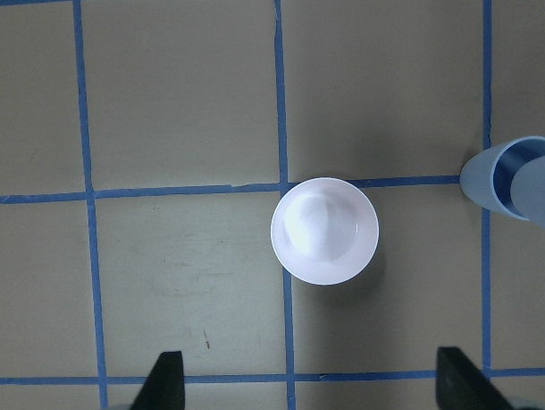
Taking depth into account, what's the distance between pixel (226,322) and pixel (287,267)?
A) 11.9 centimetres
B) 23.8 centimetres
A) 11.9 centimetres
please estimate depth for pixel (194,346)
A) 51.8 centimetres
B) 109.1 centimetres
A) 51.8 centimetres
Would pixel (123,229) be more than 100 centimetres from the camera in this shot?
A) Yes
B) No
B) No
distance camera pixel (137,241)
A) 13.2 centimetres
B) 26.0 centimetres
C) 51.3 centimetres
C) 51.3 centimetres
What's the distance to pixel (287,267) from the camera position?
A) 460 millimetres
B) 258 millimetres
A) 460 millimetres
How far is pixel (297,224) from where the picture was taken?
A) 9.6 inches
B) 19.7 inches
B) 19.7 inches
